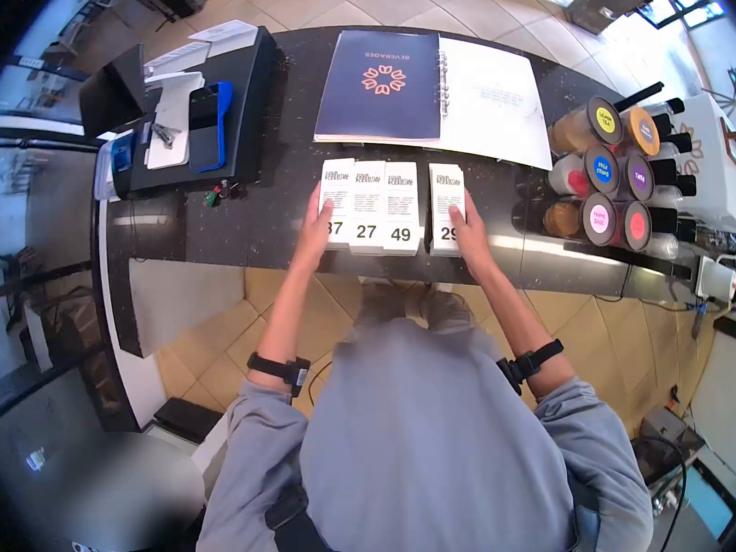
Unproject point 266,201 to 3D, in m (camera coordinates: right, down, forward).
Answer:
(-0.224, -0.163, 0.583)

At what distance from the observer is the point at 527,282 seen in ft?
1.908

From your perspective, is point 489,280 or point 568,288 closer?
point 489,280

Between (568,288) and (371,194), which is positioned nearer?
(371,194)

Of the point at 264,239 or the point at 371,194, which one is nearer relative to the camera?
the point at 371,194

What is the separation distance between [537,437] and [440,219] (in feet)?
1.297

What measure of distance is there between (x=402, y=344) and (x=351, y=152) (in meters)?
0.388

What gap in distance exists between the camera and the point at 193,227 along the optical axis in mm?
595

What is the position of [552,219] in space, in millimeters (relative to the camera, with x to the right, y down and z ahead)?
(397, -125, 512)

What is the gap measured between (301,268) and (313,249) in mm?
38

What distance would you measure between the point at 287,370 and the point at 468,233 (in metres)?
0.363

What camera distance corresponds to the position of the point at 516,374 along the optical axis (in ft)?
1.280

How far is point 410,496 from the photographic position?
17.5cm

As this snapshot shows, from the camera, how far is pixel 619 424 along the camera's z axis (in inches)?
8.05

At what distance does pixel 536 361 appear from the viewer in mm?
366

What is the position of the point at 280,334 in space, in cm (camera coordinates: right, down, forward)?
(-13.4, 8.9, 41.2)

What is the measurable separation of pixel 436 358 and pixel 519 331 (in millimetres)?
137

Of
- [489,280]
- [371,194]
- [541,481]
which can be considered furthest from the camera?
[371,194]

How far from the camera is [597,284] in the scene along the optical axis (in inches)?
22.59

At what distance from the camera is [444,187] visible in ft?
1.660

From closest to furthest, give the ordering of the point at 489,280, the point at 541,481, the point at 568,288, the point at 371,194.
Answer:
the point at 541,481 < the point at 489,280 < the point at 371,194 < the point at 568,288

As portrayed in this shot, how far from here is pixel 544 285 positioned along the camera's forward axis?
57.5cm

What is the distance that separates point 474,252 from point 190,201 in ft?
2.127
